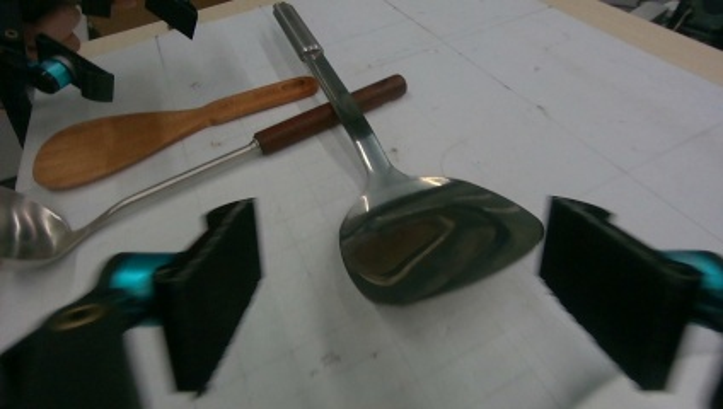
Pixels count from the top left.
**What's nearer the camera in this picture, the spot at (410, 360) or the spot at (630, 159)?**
The spot at (410, 360).

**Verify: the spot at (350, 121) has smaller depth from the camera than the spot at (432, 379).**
No.

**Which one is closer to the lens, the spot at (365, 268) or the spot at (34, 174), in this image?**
The spot at (365, 268).

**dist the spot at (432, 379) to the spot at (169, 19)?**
0.310m.

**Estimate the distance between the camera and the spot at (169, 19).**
0.285m.

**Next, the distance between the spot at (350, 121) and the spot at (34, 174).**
0.236m.

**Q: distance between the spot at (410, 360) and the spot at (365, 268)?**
0.048m.

